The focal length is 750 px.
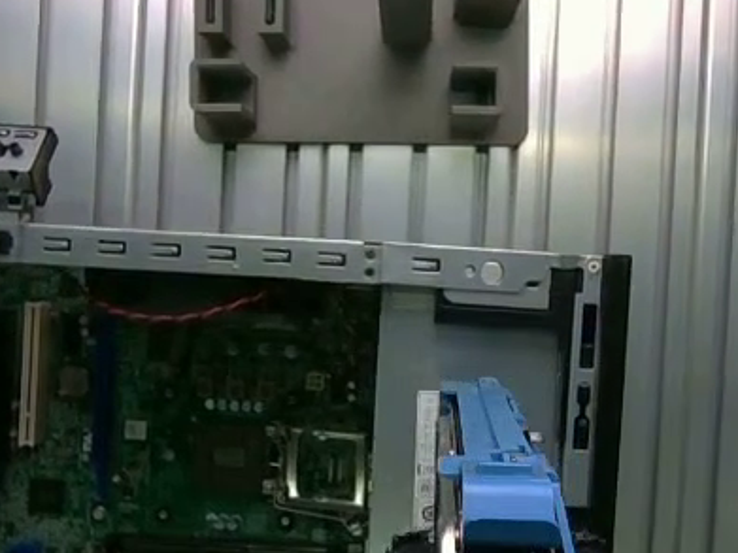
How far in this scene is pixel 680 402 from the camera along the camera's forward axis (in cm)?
45.6

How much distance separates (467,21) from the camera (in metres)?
0.457

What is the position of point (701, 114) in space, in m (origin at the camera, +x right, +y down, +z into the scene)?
(0.211, -0.103, 0.457)

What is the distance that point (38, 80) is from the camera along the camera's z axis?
489 millimetres

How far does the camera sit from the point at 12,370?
464mm

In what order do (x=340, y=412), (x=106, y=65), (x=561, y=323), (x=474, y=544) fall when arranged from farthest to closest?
(x=106, y=65) → (x=340, y=412) → (x=561, y=323) → (x=474, y=544)

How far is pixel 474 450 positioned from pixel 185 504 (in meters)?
0.338

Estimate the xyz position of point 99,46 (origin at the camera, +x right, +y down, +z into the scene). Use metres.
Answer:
(-0.167, -0.144, 0.485)

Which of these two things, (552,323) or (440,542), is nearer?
(440,542)

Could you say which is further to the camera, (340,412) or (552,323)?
(340,412)

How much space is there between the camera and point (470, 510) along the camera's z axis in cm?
13.5

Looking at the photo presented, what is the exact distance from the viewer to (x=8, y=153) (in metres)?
0.353

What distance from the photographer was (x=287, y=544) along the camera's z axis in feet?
1.494

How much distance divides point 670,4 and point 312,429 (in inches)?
13.66

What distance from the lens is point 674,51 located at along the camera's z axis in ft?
1.504

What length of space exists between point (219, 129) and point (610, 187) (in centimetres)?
24.5

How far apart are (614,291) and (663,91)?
0.223 meters

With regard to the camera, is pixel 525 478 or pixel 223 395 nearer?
pixel 525 478

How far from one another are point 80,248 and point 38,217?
0.202 metres

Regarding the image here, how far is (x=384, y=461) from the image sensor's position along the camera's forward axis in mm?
313

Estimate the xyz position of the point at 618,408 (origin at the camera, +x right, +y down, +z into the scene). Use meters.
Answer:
(0.101, 0.054, 0.293)

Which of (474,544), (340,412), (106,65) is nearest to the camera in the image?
(474,544)

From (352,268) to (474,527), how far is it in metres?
0.176
